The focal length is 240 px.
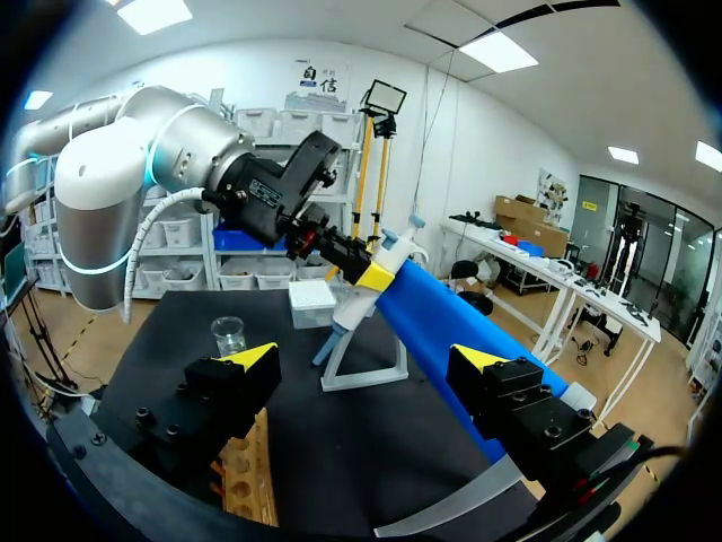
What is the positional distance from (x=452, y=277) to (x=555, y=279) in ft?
2.577

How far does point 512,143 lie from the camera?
105.59 inches

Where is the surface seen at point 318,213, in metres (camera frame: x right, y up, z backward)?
(-0.047, 0.050, -0.232)

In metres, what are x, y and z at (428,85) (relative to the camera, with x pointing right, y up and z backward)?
(0.708, 2.035, -2.089)

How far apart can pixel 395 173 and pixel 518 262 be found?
59.22 inches

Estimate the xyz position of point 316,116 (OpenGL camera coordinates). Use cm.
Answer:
(-37.5, 111.1, -153.0)

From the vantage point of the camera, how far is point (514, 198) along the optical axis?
3003mm

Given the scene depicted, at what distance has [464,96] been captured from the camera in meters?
2.252

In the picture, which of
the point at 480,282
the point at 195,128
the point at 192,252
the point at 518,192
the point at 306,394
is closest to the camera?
the point at 195,128

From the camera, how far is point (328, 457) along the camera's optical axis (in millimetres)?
252

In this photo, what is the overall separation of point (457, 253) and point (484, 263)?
0.368 m

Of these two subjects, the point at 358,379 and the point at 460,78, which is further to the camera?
the point at 460,78

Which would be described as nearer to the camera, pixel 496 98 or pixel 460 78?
pixel 460 78

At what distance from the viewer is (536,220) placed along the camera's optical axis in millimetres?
2909

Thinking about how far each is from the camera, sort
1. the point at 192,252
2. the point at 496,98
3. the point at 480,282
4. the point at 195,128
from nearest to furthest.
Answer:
the point at 195,128 < the point at 192,252 < the point at 480,282 < the point at 496,98

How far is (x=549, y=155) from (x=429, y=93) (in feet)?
8.944

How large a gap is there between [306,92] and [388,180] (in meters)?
1.253

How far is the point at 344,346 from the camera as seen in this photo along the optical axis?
0.355 m

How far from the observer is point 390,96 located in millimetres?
1367

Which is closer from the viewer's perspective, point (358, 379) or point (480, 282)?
point (358, 379)

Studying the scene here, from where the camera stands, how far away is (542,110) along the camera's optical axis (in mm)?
2121

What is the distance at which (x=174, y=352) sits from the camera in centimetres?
36.4

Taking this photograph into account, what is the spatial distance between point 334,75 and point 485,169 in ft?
7.163
